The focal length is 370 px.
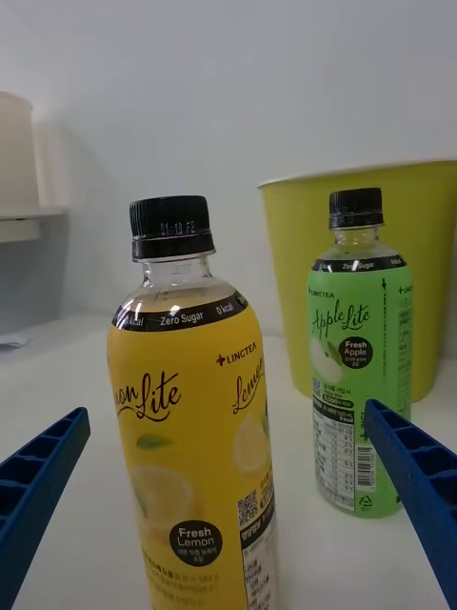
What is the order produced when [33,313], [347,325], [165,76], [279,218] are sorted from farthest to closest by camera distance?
[33,313] > [165,76] > [279,218] > [347,325]

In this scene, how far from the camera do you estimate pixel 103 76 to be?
0.708 metres

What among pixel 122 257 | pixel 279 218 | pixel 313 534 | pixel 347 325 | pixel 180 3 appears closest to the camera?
pixel 347 325

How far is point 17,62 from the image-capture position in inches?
33.03

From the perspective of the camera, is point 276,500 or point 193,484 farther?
point 276,500

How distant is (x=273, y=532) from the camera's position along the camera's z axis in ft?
0.535

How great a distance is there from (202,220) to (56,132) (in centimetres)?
86.5

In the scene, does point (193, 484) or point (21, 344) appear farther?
point (21, 344)

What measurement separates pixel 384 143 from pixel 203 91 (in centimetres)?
29.9

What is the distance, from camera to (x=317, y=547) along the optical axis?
223 mm

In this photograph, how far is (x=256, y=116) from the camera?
0.540 m

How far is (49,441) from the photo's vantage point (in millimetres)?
126

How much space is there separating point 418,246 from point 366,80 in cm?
25.5

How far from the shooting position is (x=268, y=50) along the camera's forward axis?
50.5cm

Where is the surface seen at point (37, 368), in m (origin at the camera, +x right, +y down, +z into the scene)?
(-0.299, 0.099, 0.586)

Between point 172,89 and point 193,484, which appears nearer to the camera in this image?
point 193,484

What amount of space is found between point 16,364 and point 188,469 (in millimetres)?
591

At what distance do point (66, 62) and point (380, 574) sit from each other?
3.097ft

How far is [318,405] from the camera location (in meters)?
0.242

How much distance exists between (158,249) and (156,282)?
0.49 inches

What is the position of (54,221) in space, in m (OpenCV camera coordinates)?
(-0.425, -0.208, 0.916)

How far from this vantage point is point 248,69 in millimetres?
529

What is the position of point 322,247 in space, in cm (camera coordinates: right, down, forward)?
(8.5, -5.2, 33.3)
